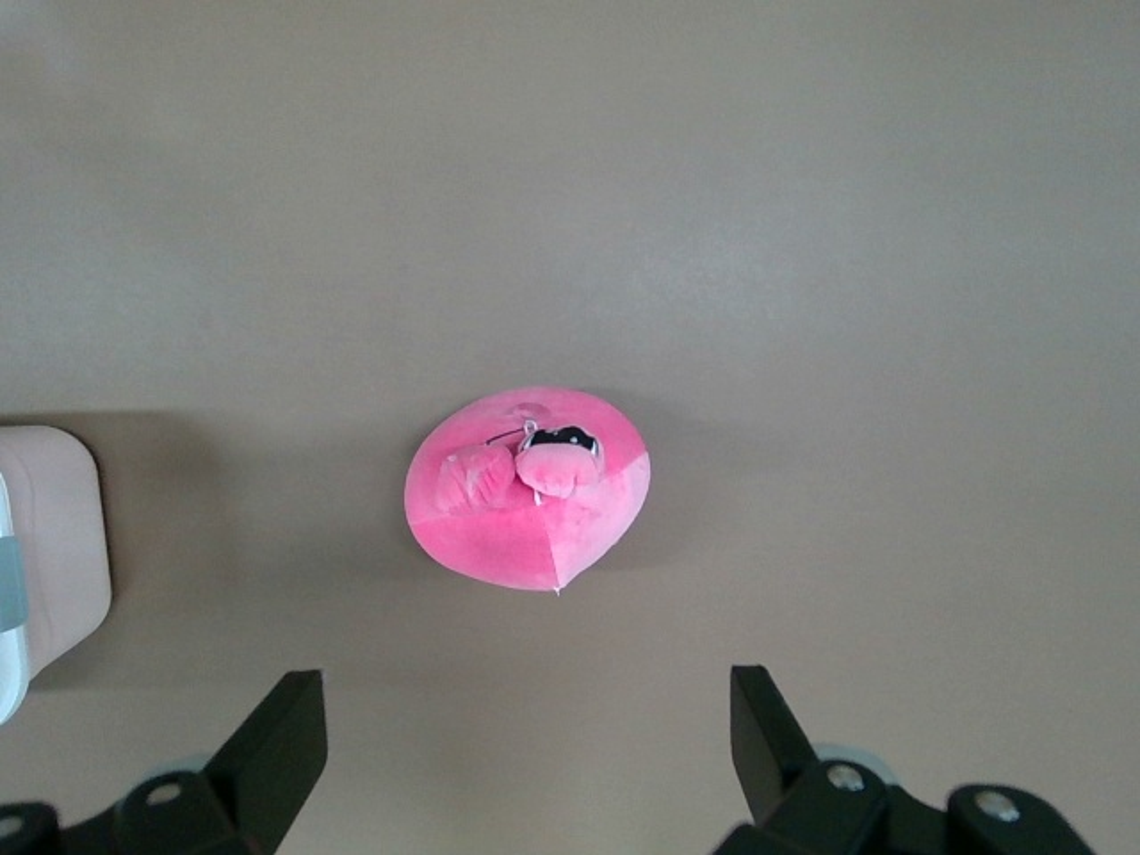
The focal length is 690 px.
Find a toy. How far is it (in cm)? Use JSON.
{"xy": [528, 481], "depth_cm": 43.8}
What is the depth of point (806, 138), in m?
0.57
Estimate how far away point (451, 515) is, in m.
0.47
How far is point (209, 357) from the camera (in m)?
0.60
